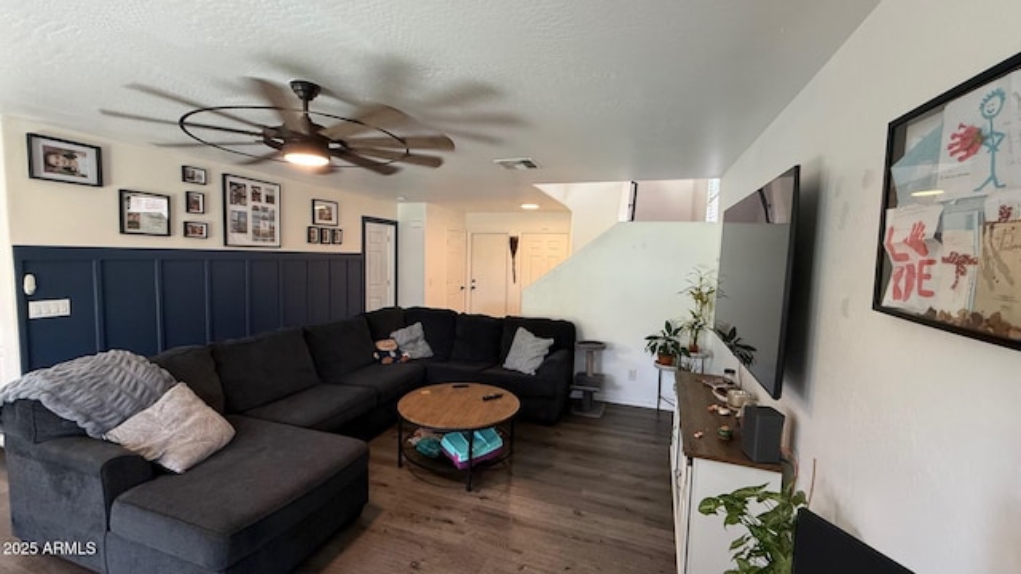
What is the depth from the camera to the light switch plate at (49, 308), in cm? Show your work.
Edge pixels: (28, 310), (70, 307)
True size parallel to the image plane ≈ 30.5 cm
Size in pixels = √((70 − 28)² + (310 − 307)²) = 42 px
Focal length ≈ 430 px
Distance = focal length × true size ÷ size in pixels = 430 × 30.5 ÷ 42 = 312.3 cm
